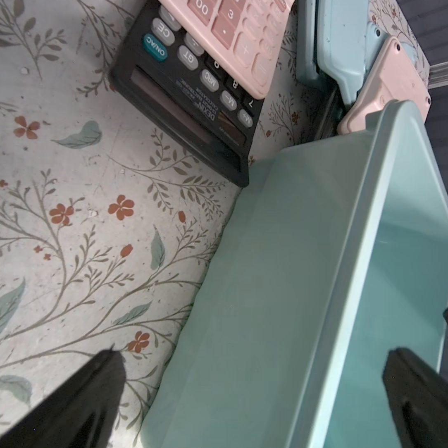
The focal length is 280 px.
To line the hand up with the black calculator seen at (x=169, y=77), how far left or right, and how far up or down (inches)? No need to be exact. The alignment correction needed for the black calculator seen at (x=169, y=77) in the gripper's own frame is 2 in left and 3 in up.
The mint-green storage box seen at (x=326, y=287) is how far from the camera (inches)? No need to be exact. As far as I can tell, the mint-green storage box seen at (x=326, y=287) is 5 in from the camera.
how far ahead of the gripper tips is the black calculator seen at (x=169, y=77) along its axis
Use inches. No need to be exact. Projected onto the approach axis, the distance from the fingertips to the black calculator seen at (x=169, y=77) comes to 6 in.
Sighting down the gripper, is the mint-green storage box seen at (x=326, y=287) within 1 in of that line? Nope
